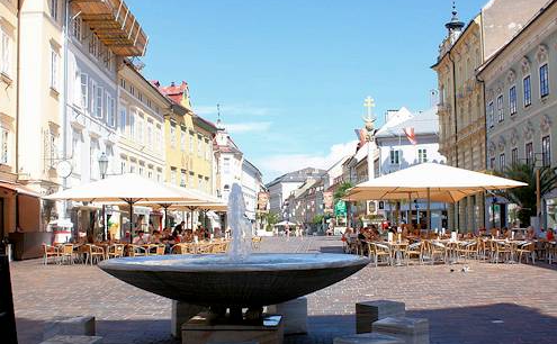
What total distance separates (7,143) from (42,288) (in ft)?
40.0

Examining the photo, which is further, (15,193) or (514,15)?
(514,15)

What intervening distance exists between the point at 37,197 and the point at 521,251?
1591cm

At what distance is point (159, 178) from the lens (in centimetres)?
4570

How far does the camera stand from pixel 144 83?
40934 millimetres

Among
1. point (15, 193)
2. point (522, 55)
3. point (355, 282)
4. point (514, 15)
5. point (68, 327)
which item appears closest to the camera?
point (68, 327)

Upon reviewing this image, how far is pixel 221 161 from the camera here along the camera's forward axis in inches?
3062

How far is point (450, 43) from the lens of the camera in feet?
170

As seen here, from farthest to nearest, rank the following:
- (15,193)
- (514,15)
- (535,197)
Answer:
(514,15) → (535,197) → (15,193)

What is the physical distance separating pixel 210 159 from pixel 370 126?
15627 mm

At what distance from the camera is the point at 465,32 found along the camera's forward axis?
44.0m

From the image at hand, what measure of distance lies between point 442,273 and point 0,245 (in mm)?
15847

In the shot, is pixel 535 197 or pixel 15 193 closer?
pixel 15 193

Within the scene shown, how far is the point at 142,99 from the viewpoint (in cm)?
4197

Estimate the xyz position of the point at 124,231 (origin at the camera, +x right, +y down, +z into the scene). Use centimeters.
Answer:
(-888, 340, 3699)

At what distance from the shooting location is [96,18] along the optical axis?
30066mm

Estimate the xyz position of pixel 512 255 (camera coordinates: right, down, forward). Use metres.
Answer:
(6.86, 2.46, 18.87)

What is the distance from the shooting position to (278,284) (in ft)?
17.5

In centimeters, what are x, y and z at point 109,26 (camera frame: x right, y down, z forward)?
(-809, -698, 3107)

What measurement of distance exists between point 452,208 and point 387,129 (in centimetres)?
2487

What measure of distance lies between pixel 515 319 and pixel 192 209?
2273 cm

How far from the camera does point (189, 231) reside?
2759cm
